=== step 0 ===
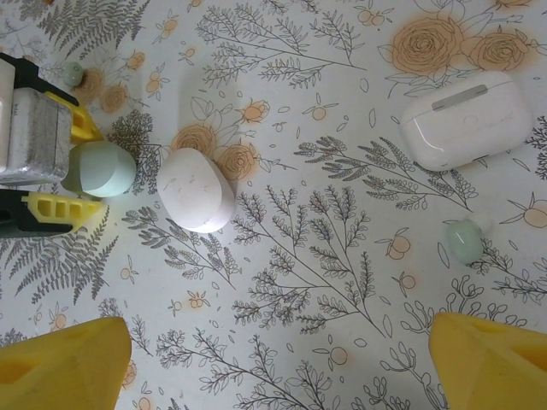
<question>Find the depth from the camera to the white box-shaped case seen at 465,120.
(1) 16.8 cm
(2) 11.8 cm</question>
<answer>1</answer>
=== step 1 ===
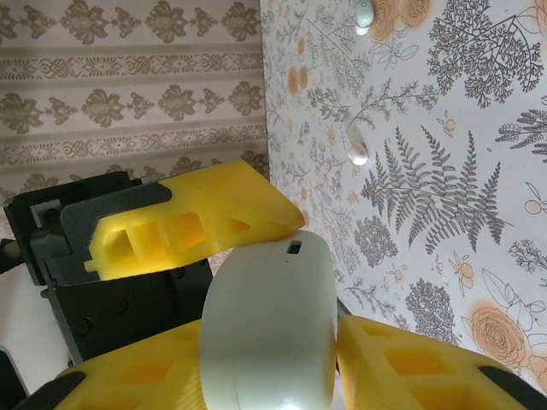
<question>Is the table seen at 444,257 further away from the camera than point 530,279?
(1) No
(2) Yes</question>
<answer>2</answer>
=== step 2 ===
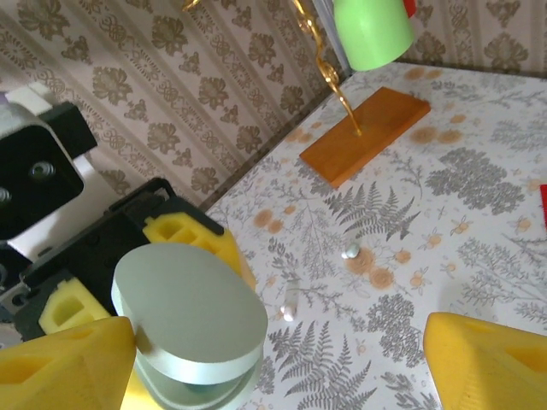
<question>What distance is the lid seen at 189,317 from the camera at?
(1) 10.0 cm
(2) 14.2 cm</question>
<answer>1</answer>
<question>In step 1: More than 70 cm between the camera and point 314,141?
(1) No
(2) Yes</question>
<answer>1</answer>
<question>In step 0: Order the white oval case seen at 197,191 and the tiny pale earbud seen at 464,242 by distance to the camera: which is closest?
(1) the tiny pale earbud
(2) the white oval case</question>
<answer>1</answer>
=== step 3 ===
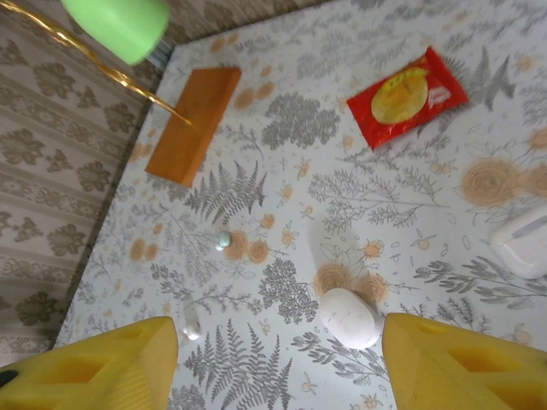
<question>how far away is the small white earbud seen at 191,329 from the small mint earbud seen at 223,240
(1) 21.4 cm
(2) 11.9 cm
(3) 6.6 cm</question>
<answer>2</answer>
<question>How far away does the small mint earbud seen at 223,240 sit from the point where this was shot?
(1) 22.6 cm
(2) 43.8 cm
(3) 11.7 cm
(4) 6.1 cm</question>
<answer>2</answer>
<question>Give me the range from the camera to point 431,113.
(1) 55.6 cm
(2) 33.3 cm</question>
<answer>2</answer>
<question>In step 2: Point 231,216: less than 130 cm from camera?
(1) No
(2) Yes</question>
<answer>2</answer>
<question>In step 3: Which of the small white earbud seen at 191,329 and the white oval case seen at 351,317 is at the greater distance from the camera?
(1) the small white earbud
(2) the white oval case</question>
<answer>1</answer>
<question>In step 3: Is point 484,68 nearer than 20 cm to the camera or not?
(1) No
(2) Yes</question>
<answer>1</answer>
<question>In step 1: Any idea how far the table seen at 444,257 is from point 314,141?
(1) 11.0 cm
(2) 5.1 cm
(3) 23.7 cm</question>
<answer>3</answer>
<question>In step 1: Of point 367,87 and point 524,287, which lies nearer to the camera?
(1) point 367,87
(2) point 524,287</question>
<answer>2</answer>
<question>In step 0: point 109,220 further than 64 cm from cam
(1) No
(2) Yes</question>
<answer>1</answer>
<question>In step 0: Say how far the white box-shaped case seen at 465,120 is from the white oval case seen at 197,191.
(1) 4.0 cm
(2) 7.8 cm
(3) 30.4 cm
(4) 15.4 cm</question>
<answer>4</answer>
